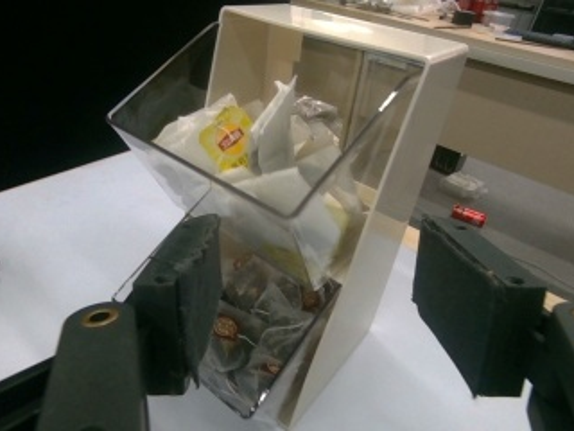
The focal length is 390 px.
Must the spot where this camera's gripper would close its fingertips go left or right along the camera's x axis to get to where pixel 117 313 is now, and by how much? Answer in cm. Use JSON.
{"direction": "left", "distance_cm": 3.7}

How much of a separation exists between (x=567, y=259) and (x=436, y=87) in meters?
1.729

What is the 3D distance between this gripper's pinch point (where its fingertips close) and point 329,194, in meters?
0.079

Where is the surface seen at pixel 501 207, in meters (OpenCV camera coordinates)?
(1.000, -0.038, 1.823)

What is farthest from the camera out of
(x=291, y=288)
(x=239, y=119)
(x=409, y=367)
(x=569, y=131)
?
(x=569, y=131)

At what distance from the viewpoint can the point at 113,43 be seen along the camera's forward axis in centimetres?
102.8

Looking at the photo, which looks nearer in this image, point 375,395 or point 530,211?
point 375,395

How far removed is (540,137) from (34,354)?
151.8 centimetres

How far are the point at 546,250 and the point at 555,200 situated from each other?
501 mm

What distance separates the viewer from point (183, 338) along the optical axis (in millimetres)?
73

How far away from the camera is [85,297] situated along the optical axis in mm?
356

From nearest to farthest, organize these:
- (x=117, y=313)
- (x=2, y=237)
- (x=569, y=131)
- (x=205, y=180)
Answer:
1. (x=117, y=313)
2. (x=205, y=180)
3. (x=2, y=237)
4. (x=569, y=131)

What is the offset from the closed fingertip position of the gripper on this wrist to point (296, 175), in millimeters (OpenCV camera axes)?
(-3, -25, 68)

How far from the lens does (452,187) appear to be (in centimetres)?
188.2

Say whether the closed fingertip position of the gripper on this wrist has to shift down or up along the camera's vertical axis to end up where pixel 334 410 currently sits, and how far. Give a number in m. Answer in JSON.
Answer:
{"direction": "down", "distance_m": 0.142}

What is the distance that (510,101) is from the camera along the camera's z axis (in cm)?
133.0

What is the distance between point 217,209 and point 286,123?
0.187 feet

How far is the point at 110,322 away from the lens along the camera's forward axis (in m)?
0.064

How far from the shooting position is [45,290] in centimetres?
35.7

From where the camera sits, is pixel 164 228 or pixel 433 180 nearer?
pixel 164 228

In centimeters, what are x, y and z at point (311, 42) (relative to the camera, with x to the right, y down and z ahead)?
(1.6, -11.1, 24.9)

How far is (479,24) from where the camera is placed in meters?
1.520

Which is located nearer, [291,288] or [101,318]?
[101,318]

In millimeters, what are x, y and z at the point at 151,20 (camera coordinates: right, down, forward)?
(-380, -547, 1083)

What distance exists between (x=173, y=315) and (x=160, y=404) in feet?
0.842

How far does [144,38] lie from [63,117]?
1.037 ft

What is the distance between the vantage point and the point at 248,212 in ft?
0.576
